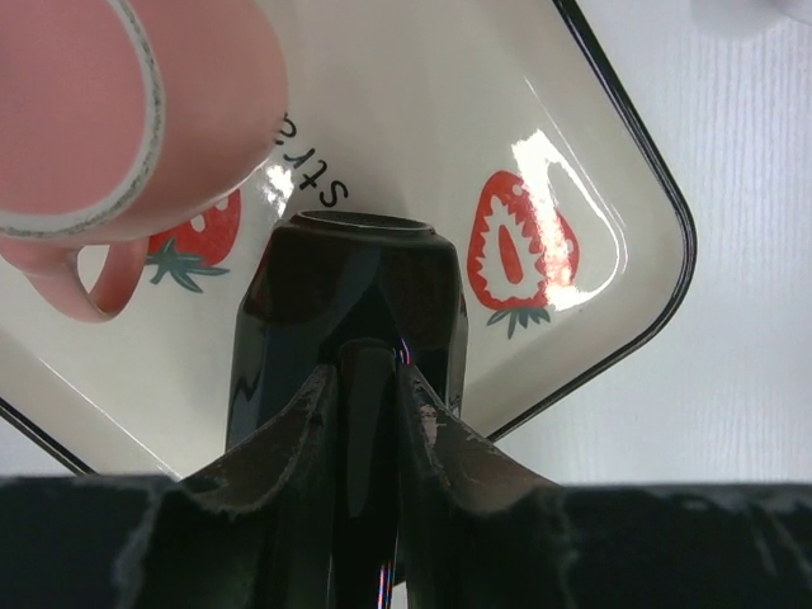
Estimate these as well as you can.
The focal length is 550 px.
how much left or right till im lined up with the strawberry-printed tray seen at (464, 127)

My estimate is 36 millimetres to the right.

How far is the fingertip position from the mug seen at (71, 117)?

Around 90 millimetres to the mug seen at (71, 117).

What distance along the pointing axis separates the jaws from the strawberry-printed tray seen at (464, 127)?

That'd be 99 millimetres.

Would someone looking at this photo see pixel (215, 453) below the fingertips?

Yes.

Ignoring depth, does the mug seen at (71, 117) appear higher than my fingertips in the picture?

Yes.

